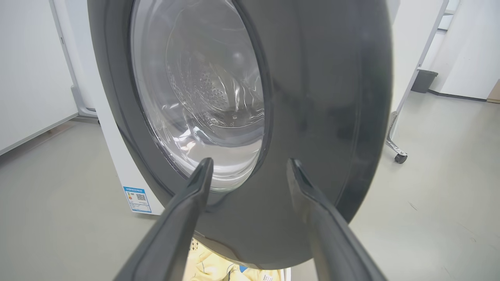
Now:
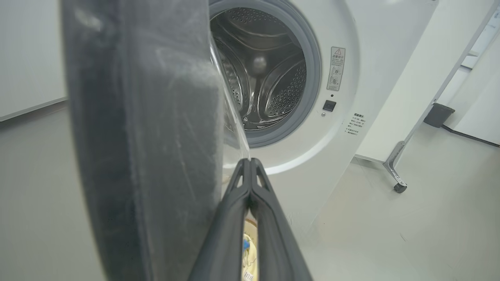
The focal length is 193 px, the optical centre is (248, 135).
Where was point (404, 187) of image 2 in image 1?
[405, 157]
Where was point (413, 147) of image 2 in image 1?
[405, 116]
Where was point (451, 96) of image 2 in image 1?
[432, 60]
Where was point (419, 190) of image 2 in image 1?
[419, 157]
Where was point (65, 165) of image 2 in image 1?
[56, 199]
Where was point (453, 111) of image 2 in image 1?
[436, 74]
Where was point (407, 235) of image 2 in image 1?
[417, 204]
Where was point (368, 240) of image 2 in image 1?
[380, 216]
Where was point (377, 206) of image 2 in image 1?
[382, 180]
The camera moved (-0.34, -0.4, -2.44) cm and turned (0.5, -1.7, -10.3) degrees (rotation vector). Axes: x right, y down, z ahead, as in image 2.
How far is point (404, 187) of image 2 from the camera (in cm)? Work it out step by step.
In image 1: (405, 157)
Lens distortion: small
Corrected for the turn = (405, 157) rotated by (-0.5, 1.7, 10.3) degrees = (408, 188)
Parallax in x = 408 - 404 = 4 px, too small to triangulate
Depth: about 101.0 cm
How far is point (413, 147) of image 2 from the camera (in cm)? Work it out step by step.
In image 1: (405, 116)
Lens distortion: small
Corrected for the turn = (405, 116) rotated by (-0.5, 1.7, 10.3) degrees = (415, 147)
Parallax in x = 415 - 413 = 2 px, too small to triangulate
Depth: about 169.6 cm
